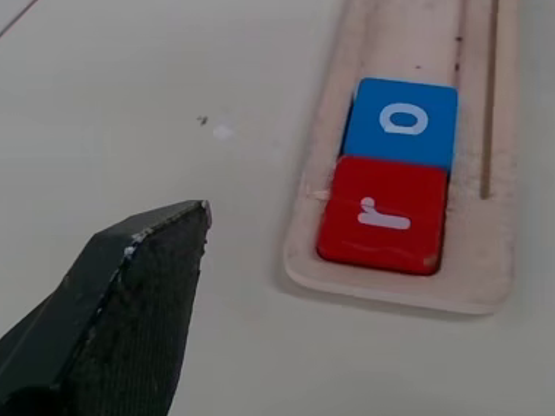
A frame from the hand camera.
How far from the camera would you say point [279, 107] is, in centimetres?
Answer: I'd estimate 15.6 cm.
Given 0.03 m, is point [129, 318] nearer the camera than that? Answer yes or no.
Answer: No.
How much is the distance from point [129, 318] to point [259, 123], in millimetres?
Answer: Around 90 mm, point to point.
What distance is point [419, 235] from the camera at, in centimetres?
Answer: About 12.9 cm.
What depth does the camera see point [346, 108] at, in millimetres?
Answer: I'd say 154 mm.
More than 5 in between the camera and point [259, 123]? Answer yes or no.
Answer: Yes.
